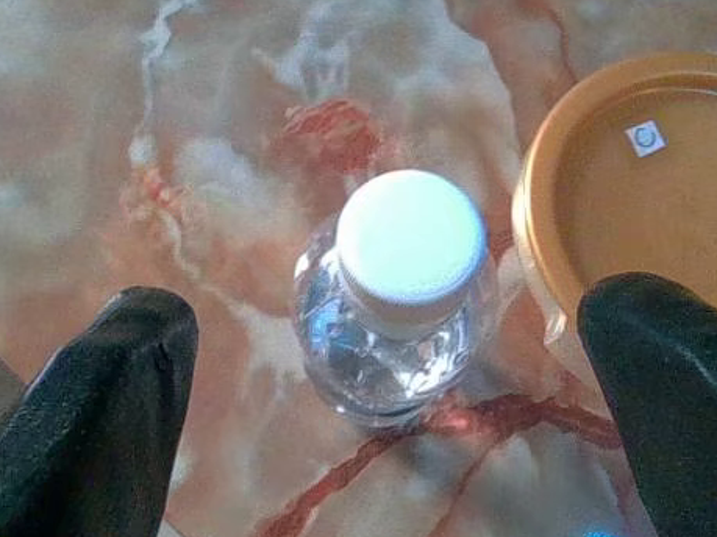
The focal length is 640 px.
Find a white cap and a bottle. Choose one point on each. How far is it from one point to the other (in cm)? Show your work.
White cap: at (411, 231), depth ≈ 12.6 cm
Bottle: at (394, 275), depth ≈ 12.4 cm
Gap across the image ≈ 0.9 cm
Depth gap = 12.6 − 12.4 = 0.2 cm
Straight-line distance = √(gap across the image² + depth gap²) = √(0.9² + 0.2²) = 0.9 cm
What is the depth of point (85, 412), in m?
0.066
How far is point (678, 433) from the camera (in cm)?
7.6
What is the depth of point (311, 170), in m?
0.282
